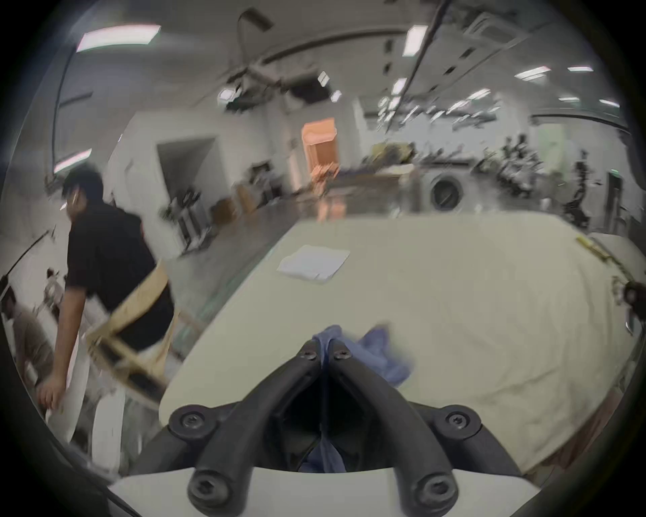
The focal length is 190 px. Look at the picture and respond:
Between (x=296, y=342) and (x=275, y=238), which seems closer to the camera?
(x=296, y=342)

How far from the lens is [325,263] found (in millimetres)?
669

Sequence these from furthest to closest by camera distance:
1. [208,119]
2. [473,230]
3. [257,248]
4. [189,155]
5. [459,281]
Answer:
[189,155] > [208,119] > [257,248] > [473,230] > [459,281]

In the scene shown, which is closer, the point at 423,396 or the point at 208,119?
the point at 423,396

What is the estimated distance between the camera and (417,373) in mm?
284

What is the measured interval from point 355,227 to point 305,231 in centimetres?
26.3

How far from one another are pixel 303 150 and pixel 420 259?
6.883m

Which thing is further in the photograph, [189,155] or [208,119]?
[189,155]

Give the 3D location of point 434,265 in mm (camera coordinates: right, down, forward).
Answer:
(358, 19, 551)

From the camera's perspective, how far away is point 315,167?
6.426 meters

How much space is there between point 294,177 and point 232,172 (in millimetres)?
2310

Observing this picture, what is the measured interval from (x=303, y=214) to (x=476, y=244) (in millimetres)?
3389

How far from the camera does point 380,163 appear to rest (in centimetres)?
566.3

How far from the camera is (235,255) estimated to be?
2.525m

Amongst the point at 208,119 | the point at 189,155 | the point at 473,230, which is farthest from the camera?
the point at 189,155

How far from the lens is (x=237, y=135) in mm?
4494

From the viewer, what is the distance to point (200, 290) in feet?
6.214

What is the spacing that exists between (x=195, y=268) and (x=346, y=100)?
6619mm

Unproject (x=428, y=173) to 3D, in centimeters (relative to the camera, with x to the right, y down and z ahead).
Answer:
(105.8, -86.0, 160.8)

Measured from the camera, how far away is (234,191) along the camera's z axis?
4708 mm

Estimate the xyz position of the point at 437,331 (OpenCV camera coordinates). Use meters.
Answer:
(0.249, 0.158, 0.352)

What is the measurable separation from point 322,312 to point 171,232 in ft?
12.887

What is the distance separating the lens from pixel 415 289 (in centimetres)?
47.6
